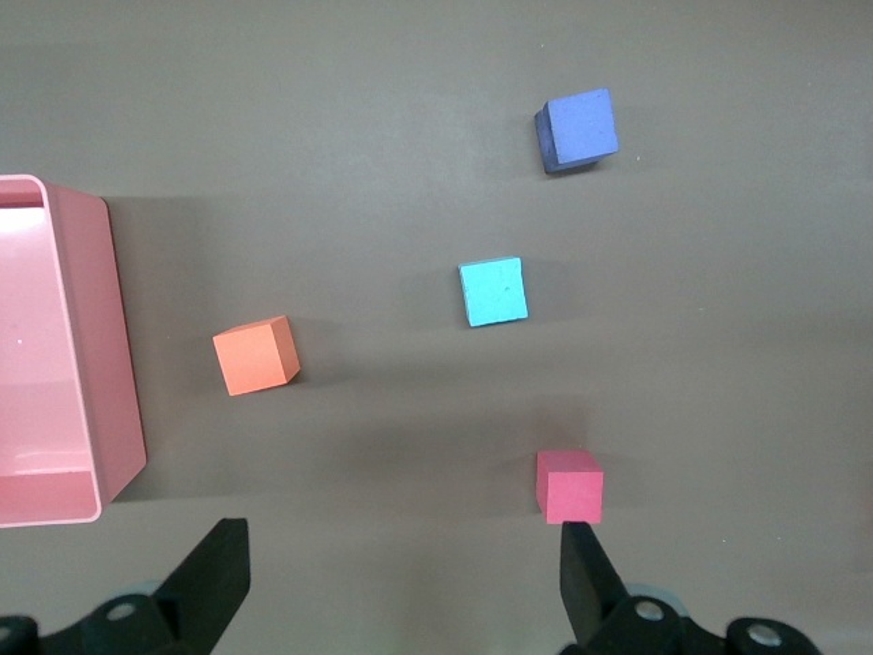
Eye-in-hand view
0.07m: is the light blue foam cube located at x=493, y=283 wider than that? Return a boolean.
False
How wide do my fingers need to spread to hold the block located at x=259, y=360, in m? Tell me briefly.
0.073m or so.
